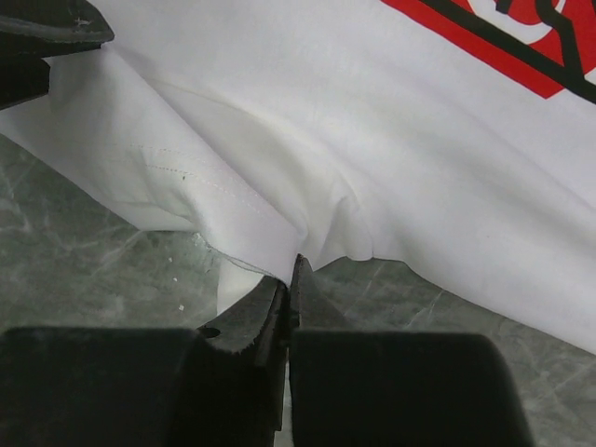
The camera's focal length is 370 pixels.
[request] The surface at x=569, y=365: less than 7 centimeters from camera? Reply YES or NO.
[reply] NO
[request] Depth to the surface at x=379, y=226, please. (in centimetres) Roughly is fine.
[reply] 18 centimeters
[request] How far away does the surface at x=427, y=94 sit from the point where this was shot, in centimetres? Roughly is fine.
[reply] 17 centimeters
